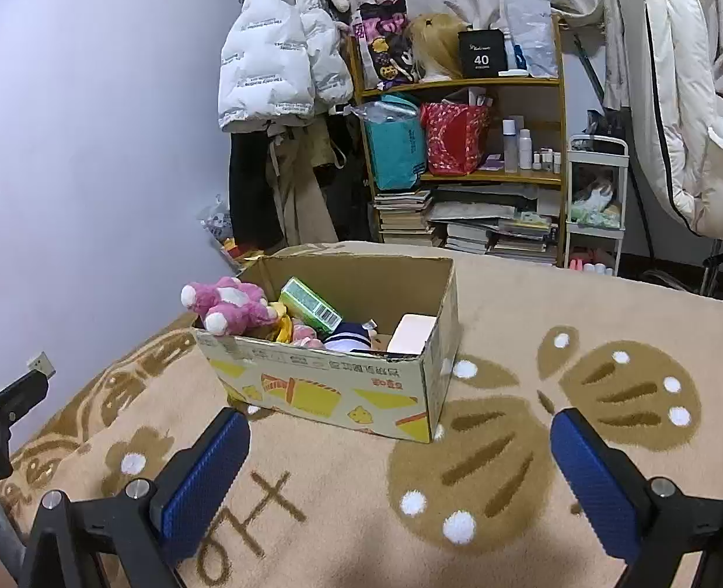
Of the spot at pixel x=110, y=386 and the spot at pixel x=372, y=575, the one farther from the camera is the spot at pixel x=110, y=386.
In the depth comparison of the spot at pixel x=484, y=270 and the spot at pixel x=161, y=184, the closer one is the spot at pixel x=484, y=270.
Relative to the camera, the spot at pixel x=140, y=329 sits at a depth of 1.20 metres.
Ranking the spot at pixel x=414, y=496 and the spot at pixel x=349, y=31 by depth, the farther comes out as the spot at pixel x=349, y=31.
